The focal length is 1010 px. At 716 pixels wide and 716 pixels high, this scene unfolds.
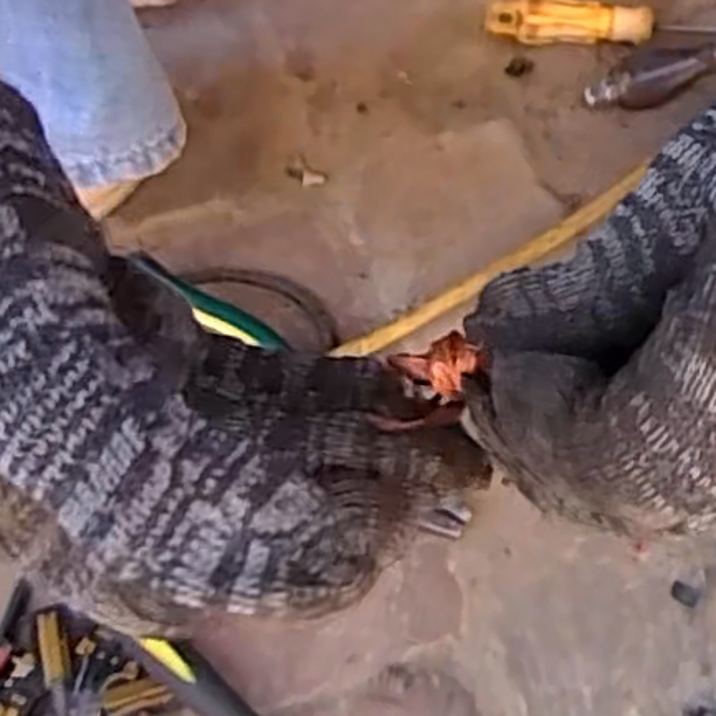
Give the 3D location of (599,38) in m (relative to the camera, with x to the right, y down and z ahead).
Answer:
(0.142, -0.188, 0.574)

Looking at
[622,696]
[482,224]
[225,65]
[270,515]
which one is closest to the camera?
[270,515]

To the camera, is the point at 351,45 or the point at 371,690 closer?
the point at 371,690

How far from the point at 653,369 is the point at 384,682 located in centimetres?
27.8

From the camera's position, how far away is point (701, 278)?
16.2cm

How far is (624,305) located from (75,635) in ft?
0.989

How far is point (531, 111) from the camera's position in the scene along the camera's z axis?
1.823 ft

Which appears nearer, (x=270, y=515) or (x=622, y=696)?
(x=270, y=515)

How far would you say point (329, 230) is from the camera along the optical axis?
0.521 metres

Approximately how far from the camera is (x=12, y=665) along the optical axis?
40.9cm

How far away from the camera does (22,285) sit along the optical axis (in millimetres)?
160

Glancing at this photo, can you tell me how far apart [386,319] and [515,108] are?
16.0 cm

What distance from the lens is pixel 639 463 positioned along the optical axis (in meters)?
0.157

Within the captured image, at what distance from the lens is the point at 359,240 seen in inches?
20.28

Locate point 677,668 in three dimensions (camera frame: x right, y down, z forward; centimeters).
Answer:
(12.6, 12.3, 39.7)

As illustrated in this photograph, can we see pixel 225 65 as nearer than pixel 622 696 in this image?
No

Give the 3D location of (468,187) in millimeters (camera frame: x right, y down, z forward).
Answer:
(59, -90, 524)

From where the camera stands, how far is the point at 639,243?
196mm

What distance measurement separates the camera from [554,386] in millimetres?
179

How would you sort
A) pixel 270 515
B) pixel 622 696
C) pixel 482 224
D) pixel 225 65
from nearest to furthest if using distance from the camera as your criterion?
pixel 270 515
pixel 622 696
pixel 482 224
pixel 225 65

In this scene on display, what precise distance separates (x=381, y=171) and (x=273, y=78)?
9.5cm

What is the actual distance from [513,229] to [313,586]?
37.4cm
